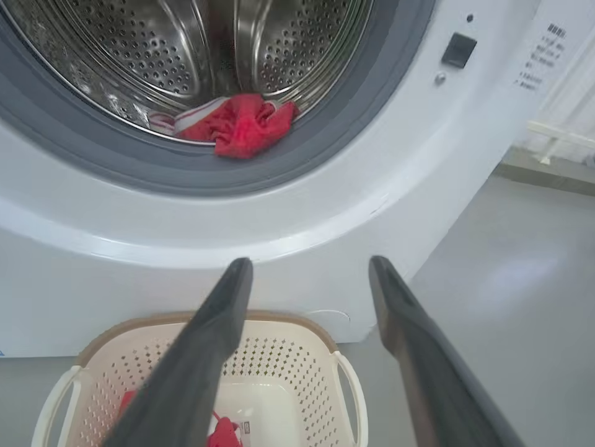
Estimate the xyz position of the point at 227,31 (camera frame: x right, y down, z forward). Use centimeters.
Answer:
(-11.5, -31.5, 50.9)

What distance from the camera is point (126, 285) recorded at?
0.32 metres

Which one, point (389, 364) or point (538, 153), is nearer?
point (389, 364)

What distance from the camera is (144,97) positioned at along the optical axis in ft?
1.82

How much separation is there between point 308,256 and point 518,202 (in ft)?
4.15

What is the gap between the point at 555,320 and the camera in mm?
730

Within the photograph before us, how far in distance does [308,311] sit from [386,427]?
237 millimetres

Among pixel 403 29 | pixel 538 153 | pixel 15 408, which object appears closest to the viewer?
pixel 403 29

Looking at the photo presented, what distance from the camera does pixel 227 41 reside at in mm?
519

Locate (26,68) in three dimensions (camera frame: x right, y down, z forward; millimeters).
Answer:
(-208, -119, 234)

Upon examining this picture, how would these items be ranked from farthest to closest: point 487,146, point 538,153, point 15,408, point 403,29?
point 538,153 → point 15,408 → point 487,146 → point 403,29

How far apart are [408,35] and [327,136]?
9.4 centimetres

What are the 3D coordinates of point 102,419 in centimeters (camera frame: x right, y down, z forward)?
(-22.5, 22.6, 33.7)

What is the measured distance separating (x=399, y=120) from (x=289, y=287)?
0.738ft

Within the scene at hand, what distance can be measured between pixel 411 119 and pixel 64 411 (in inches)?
17.08

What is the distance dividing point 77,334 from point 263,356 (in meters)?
0.24

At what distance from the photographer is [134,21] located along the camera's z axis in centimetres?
48.9

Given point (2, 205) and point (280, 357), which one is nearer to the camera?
point (2, 205)

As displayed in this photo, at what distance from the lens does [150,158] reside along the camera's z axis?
0.884 ft

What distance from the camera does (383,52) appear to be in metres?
0.23

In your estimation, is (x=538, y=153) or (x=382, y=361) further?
(x=538, y=153)

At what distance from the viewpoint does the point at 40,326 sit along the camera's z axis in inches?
13.64

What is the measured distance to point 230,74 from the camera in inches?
21.77
